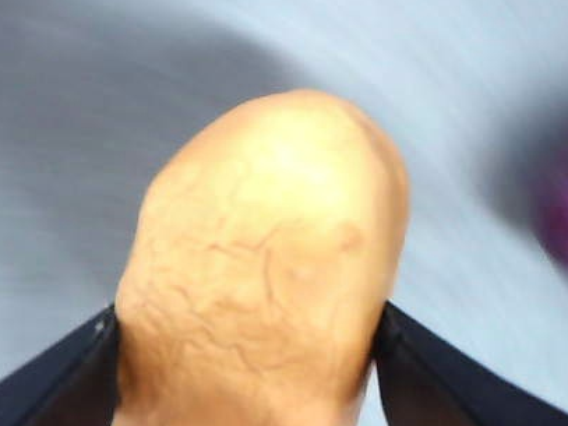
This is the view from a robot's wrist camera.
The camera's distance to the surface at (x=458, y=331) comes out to 199mm.
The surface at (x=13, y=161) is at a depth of 207mm.
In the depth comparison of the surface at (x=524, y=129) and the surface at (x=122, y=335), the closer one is the surface at (x=122, y=335).
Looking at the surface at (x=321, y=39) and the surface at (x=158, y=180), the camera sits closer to the surface at (x=158, y=180).
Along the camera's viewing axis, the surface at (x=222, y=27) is 194mm out.
